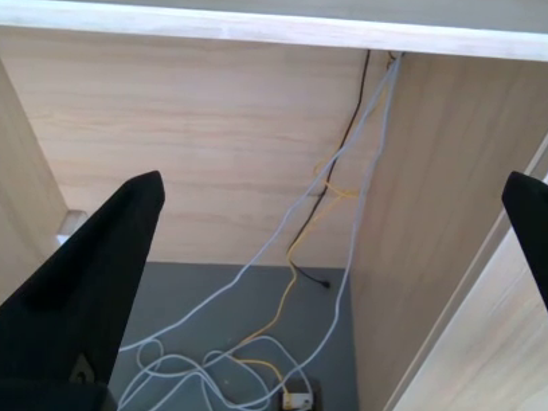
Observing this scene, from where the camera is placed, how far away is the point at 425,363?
642 mm

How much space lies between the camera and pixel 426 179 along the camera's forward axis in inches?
26.14

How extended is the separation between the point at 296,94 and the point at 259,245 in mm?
491

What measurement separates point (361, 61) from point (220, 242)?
25.26 inches

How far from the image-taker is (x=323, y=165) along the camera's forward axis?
102.4cm

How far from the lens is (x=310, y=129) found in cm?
95.4

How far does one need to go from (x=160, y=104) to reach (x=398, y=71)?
0.479 metres

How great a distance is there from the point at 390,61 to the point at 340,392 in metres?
0.776

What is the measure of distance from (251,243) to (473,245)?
2.669 ft

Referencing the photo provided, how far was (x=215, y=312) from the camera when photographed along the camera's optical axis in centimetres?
122.0

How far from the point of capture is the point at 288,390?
1.093 metres

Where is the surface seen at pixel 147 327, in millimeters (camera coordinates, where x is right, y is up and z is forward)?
(-326, -317, 1200)

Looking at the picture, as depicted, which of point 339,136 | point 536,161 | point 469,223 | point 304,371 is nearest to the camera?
point 536,161

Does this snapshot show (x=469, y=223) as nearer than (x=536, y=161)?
No

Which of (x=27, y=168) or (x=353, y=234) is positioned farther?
(x=353, y=234)

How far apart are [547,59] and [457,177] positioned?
28.3 cm

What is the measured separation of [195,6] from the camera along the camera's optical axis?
277 mm

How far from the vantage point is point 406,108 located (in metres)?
0.769

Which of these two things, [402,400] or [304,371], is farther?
[304,371]

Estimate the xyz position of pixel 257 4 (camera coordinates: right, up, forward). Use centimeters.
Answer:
(-1.0, 12.6, 28.3)

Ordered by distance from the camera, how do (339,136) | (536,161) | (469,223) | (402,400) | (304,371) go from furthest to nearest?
(304,371)
(339,136)
(402,400)
(469,223)
(536,161)

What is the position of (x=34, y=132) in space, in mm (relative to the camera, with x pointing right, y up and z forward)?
(-519, 159, 1017)

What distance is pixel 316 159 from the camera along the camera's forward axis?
1012mm
